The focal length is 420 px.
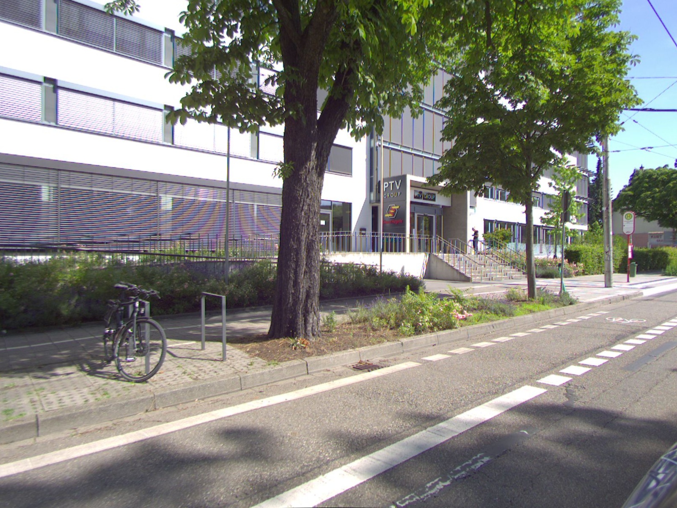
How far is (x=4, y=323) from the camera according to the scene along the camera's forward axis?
7.45m

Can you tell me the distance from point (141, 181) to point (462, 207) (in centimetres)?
1886

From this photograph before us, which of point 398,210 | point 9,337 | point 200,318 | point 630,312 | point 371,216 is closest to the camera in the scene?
point 9,337

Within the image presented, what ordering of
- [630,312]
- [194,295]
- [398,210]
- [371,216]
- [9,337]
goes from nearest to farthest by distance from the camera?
1. [9,337]
2. [194,295]
3. [630,312]
4. [398,210]
5. [371,216]

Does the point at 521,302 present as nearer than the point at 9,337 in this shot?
No

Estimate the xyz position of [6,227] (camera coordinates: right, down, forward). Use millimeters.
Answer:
(-10914, -851, 13755)

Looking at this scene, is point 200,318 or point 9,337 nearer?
point 9,337

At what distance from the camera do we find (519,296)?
1300 cm

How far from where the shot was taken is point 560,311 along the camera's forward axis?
11399 mm

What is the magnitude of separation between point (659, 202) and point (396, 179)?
81.4 feet

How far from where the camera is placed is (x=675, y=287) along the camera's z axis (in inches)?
784

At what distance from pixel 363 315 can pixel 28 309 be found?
624cm

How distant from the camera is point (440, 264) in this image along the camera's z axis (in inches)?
822

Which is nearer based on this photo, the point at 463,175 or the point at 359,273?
the point at 463,175

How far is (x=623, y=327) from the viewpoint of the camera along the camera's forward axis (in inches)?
345

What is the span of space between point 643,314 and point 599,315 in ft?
3.49

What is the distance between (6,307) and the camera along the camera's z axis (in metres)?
7.57

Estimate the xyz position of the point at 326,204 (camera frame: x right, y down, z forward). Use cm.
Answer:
(-68, -259, 2281)

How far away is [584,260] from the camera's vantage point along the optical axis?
2607 cm

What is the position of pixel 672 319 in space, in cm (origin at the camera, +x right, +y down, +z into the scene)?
(784, 147, 991)

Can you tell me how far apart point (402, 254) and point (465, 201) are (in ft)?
28.5

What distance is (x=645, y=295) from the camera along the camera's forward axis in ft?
53.2

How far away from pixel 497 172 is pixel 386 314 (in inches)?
202
